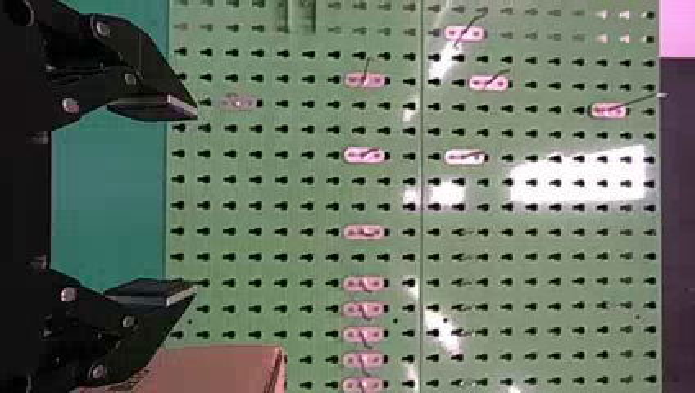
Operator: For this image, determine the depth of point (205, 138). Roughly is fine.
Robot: 0.75 m
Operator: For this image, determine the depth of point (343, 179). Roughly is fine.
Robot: 0.76 m
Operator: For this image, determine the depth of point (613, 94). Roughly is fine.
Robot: 0.79 m
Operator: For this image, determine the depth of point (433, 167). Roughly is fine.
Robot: 0.77 m
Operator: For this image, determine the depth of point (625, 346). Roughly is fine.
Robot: 0.78 m
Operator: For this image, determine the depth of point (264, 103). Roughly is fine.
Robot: 0.76 m
